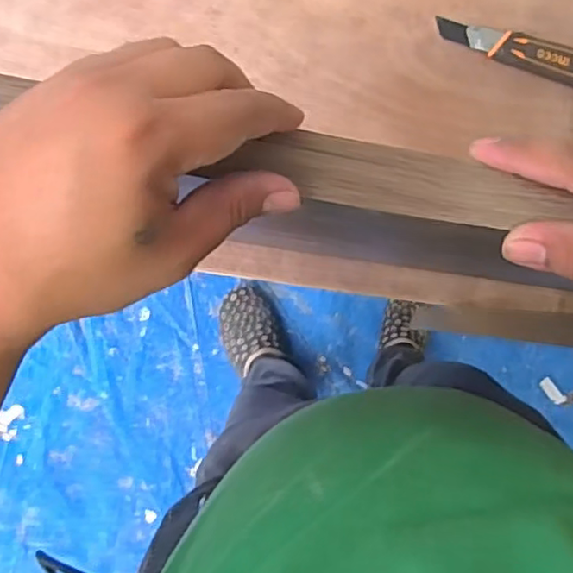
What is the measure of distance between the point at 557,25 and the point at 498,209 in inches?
21.01

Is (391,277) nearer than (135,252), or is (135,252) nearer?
(135,252)

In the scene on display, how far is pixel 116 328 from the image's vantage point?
4.089 ft

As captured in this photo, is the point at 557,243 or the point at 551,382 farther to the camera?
the point at 551,382

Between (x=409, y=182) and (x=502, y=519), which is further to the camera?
(x=409, y=182)

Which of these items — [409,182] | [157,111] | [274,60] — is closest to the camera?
[157,111]

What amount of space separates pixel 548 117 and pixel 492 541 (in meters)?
0.56

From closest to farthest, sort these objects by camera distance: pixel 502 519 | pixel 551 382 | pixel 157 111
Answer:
pixel 157 111 → pixel 502 519 → pixel 551 382

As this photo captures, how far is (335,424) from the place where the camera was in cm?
35.6

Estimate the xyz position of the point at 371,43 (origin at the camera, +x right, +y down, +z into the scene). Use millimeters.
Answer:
(94, -268, 657)

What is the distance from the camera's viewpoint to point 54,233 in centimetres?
20.7

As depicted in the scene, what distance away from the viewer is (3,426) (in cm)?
125.1

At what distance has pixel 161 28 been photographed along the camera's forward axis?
0.63 metres

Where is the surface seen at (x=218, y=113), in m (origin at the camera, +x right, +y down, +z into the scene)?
(-0.024, -0.062, 0.217)

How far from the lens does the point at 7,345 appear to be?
8.80 inches

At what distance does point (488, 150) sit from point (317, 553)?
0.18 m

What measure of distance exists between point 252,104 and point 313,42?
478 millimetres

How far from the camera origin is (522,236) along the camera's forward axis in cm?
25.3

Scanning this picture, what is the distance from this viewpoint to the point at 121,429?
50.54 inches

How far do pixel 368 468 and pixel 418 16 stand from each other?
536 mm

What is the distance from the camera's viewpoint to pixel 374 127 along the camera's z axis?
0.67 meters

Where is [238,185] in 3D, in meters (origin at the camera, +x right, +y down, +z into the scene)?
(-0.019, -0.041, 0.250)

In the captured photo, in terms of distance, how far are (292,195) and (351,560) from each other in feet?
0.46
